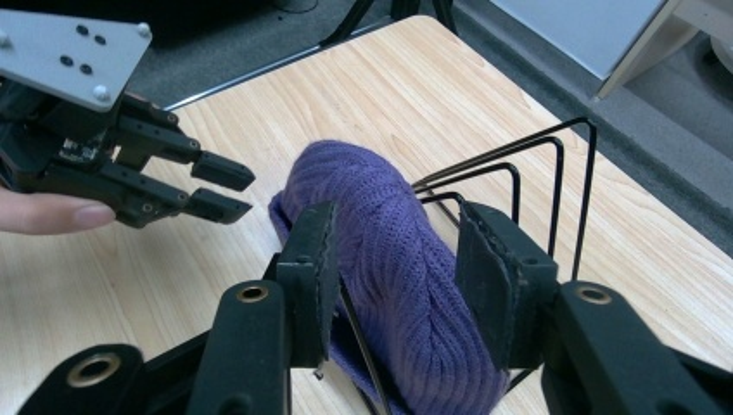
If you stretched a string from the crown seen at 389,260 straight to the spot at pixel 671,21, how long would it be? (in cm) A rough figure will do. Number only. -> 143
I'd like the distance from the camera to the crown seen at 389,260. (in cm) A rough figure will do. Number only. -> 16
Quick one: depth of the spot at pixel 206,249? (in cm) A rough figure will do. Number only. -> 33
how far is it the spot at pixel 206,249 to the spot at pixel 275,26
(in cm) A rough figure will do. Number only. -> 138
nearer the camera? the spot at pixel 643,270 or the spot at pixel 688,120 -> spot at pixel 643,270
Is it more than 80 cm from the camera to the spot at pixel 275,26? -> Yep
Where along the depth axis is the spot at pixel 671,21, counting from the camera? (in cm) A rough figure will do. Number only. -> 111
